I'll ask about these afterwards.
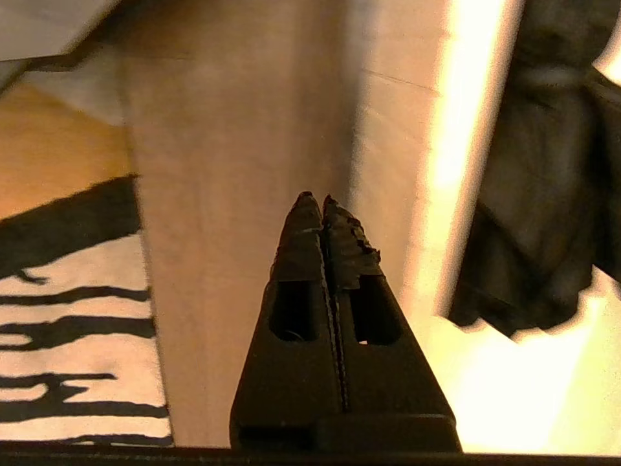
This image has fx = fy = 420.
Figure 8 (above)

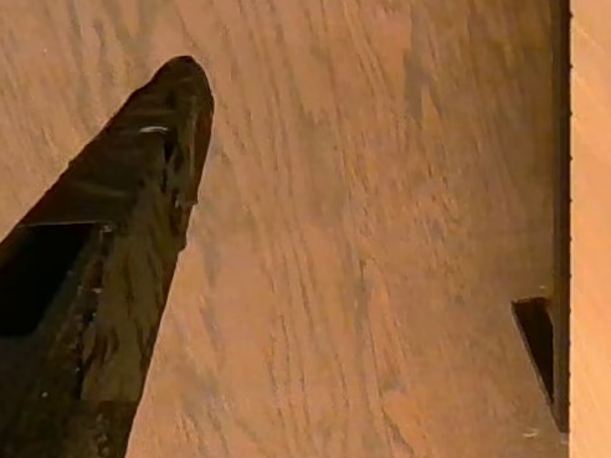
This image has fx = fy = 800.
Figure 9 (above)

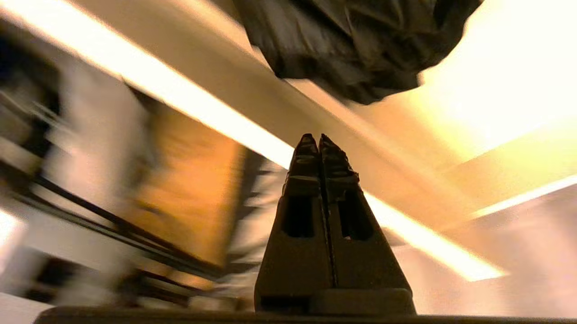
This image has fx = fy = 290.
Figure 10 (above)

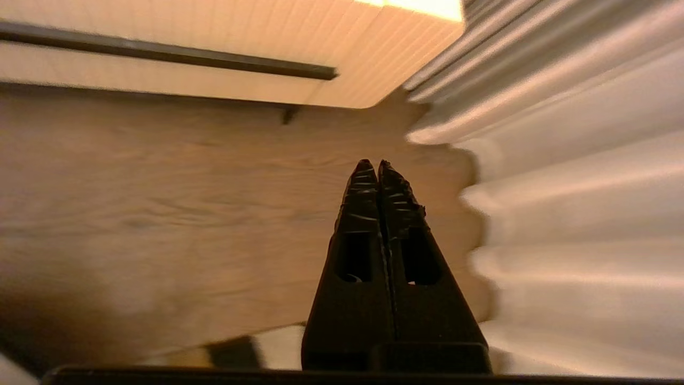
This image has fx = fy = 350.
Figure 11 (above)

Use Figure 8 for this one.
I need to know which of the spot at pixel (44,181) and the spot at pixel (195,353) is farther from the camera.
The spot at pixel (195,353).
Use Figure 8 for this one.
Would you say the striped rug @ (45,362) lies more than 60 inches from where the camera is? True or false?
False.
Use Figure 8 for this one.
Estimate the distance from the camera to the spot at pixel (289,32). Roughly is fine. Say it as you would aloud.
Twenty inches.
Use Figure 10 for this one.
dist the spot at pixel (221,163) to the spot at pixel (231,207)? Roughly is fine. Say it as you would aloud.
Eight inches.
